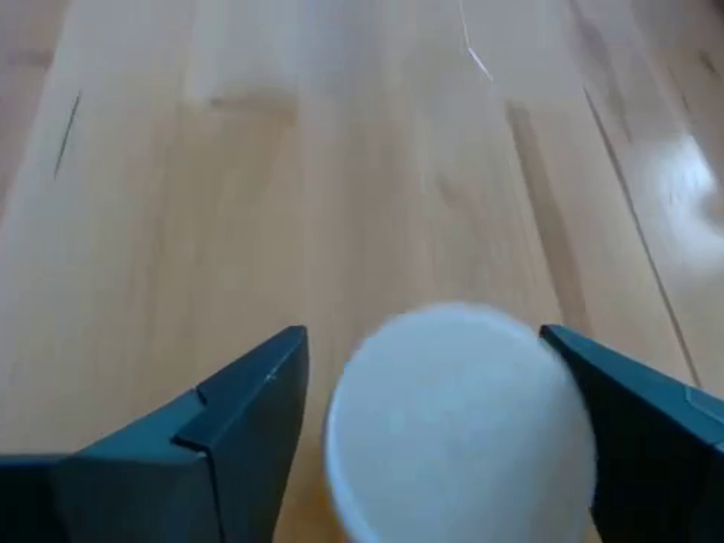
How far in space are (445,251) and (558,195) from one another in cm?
5.7

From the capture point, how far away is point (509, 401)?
7.9 centimetres

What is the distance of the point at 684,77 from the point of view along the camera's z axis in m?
0.238

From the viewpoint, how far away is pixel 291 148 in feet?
0.594

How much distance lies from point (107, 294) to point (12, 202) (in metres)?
0.044

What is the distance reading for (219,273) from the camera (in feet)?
0.503

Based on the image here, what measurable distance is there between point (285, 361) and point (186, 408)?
2.1 centimetres

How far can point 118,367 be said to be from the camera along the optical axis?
0.136 meters

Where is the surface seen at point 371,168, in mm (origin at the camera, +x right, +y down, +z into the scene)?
(4, -38, 182)

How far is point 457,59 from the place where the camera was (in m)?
0.219

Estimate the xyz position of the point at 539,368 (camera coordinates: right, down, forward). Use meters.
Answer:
(0.030, 0.016, 0.082)

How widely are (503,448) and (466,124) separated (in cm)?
15.3

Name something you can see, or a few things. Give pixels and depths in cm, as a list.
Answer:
- cap (453, 415): 7.7 cm

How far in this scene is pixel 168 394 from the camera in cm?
13.5

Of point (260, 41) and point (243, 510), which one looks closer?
point (243, 510)

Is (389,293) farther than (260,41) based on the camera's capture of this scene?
No

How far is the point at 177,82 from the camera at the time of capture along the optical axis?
188 mm

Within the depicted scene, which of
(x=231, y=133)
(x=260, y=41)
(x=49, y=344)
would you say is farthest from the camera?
(x=260, y=41)
